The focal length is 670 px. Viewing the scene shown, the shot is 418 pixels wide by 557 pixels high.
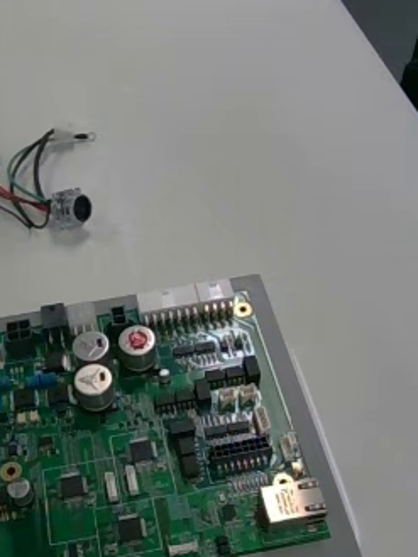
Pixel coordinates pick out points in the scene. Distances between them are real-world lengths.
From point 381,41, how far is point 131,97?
1759 millimetres

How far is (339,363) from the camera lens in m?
0.509

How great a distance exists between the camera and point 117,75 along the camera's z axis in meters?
0.782

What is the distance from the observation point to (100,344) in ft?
1.039

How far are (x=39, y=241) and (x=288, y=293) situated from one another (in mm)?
224

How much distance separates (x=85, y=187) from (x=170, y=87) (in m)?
0.184

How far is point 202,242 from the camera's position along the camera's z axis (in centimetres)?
59.8

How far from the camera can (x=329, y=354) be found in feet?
1.690

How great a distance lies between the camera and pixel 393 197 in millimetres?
644

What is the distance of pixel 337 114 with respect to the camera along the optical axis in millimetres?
733

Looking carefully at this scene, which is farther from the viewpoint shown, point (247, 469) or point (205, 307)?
point (205, 307)

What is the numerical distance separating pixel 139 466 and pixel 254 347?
0.085m

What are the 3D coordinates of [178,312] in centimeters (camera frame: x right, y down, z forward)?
(-1.6, 1.8, 34.0)

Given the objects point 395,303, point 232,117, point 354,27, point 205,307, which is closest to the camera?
point 205,307

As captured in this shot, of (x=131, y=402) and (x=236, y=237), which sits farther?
(x=236, y=237)

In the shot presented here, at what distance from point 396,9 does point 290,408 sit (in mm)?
2404

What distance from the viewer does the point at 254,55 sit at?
2.655ft

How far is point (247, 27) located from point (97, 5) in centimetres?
19.7

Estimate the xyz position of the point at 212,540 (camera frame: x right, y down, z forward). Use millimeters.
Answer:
(2, 110, 268)

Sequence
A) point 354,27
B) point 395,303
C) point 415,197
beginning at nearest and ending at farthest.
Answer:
point 395,303, point 415,197, point 354,27

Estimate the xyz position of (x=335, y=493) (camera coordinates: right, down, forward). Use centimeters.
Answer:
(5.5, 9.2, 27.9)

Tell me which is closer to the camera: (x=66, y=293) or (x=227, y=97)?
(x=66, y=293)

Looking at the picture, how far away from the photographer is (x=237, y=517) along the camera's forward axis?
275mm
